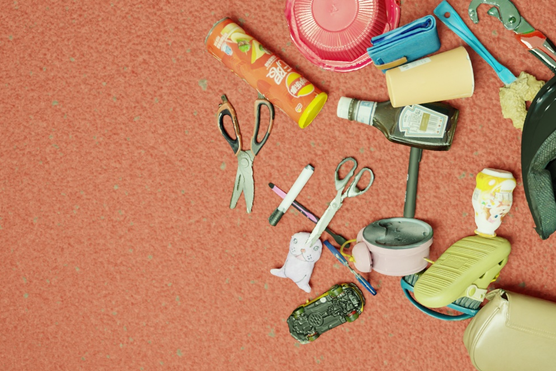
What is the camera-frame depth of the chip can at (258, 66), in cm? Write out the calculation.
Edges: (211, 28), (318, 113)
True size parallel to the image plane ≈ 23.2 cm
Size in pixels = √((318 - 211)² + (113 - 28)²) = 137 px
Focal length ≈ 510 px
Distance = focal length × true size / size in pixels = 510 × 23.2 / 137 = 86.4 cm
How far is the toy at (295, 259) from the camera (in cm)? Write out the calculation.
Edges: (309, 232), (285, 278)
True size parallel to the image plane ≈ 9.4 cm
Size in pixels = √((309 - 285)² + (278 - 232)²) = 52 px
Distance = focal length × true size / size in pixels = 510 × 9.4 / 52 = 92.2 cm
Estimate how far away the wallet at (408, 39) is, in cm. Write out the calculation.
Edges: (370, 58), (436, 29)
True size parallel to the image plane ≈ 11.0 cm
Size in pixels = √((436 - 370)² + (58 - 29)²) = 72 px
Distance = focal length × true size / size in pixels = 510 × 11.0 / 72 = 77.9 cm
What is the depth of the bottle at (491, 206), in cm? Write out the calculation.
Edges: (498, 169), (485, 235)
True size parallel to the image plane ≈ 11.0 cm
Size in pixels = √((498 - 485)² + (235 - 169)²) = 67 px
Distance = focal length × true size / size in pixels = 510 × 11.0 / 67 = 83.7 cm
